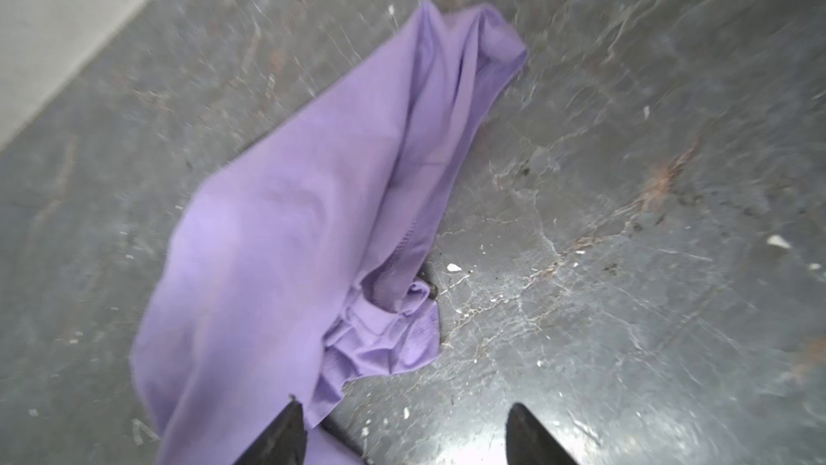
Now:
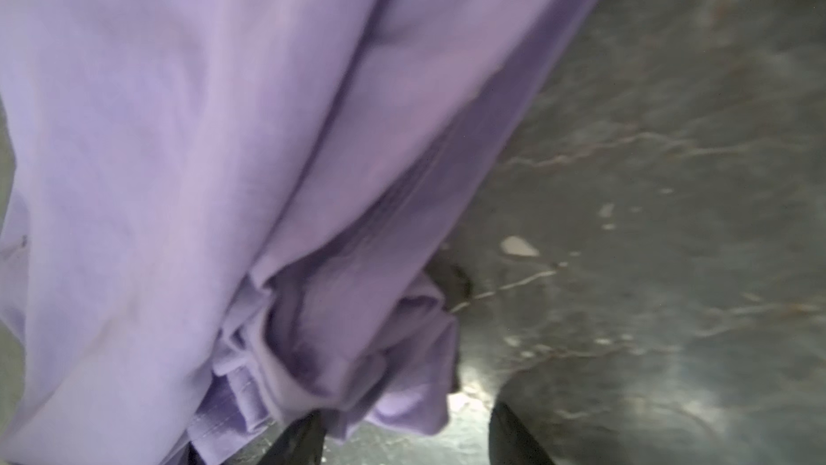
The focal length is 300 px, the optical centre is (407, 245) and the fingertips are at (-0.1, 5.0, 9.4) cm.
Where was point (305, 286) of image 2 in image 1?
[373, 286]
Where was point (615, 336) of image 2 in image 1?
[497, 297]
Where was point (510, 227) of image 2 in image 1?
[449, 260]
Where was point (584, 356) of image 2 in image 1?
[488, 309]
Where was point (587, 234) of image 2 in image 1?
[477, 256]
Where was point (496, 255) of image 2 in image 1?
[445, 273]
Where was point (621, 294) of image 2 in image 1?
[494, 278]
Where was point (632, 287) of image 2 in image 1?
[497, 275]
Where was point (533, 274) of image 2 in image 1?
[461, 277]
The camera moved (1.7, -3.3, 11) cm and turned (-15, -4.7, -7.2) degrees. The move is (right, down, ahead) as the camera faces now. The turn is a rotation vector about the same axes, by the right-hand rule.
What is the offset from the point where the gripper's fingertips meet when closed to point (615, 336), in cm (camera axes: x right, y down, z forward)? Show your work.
In image 1: (497, 297)
Lens distortion: small
Corrected for the turn = (497, 297) rotated by (15, 4.7, 7.2) degrees = (521, 231)
Shift in y = 231 - 336 = -105 px
Pixels from centre = 231 - 245 = -14 px
Depth = (focal length * move down - pixels from centre * move ahead) / shift = (300 * (-3.3) - (-14) * 11) / (-105) = (-990 - (-154)) / (-105) = -836 / (-105) = 8.0 cm
Right of the camera = (x - centre x) * depth / focal length = (615 - 407) * 8.0 / 300 = 5.5 cm
Down from the camera = (y - centre y) * depth / focal length = (336 - 245) * 8.0 / 300 = 2.4 cm
Offset = (right, down, depth) - fingertips = (5.5, 2.4, 8.0) - (-0.1, 5.0, 9.4) = (5.6, -2.6, -1.4) cm
Between the fingers? no
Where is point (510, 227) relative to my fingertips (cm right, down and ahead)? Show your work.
In image 1: (449, 260)
Lens distortion: small
Corrected for the turn = (449, 260) rotated by (15, 4.7, 7.2) degrees = (478, 187)
Shift in y = 187 - 227 = -40 px
Pixels from centre = 187 - 245 = -58 px
Depth = (focal length * move down - pixels from centre * move ahead) / shift = (300 * (-3.3) - (-58) * 11) / (-40) = (-990 - (-638)) / (-40) = -352 / (-40) = 8.8 cm
Right of the camera = (x - centre x) * depth / focal length = (510 - 407) * 8.8 / 300 = 3.0 cm
Down from the camera = (y - centre y) * depth / focal length = (227 - 245) * 8.8 / 300 = -0.5 cm
Offset = (right, down, depth) - fingertips = (3.0, -0.5, 8.8) - (-0.1, 5.0, 9.4) = (3.1, -5.5, -0.6) cm
Between the fingers? no
